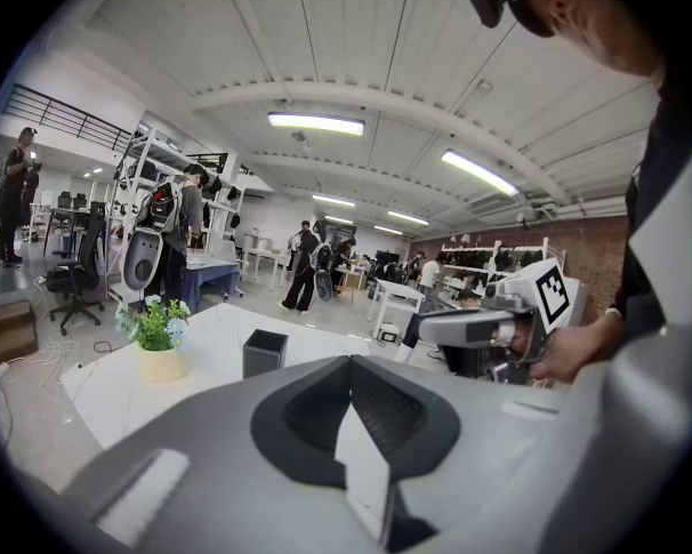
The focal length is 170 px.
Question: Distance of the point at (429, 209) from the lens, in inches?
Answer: 164.0

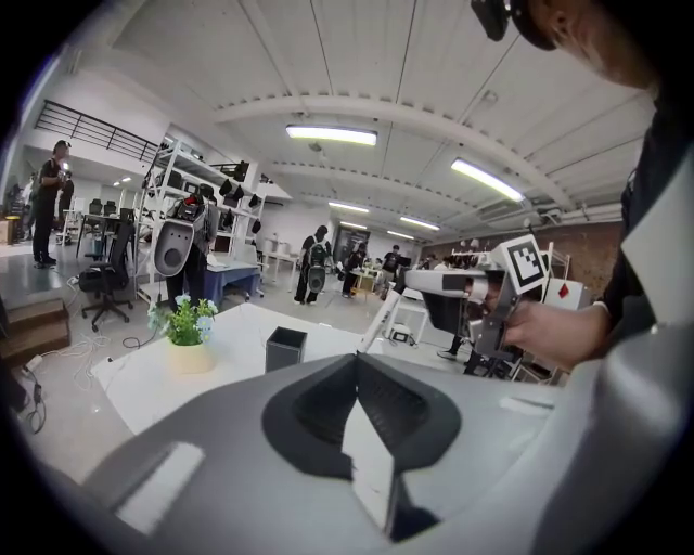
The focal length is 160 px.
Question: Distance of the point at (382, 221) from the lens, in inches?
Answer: 174.2

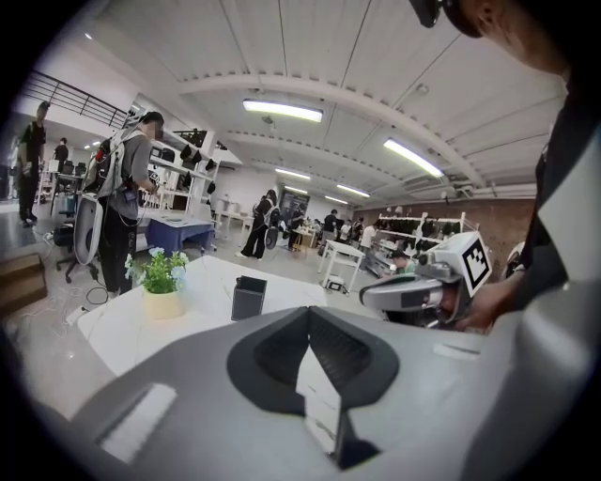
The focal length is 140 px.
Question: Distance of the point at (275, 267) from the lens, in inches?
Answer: 110.5

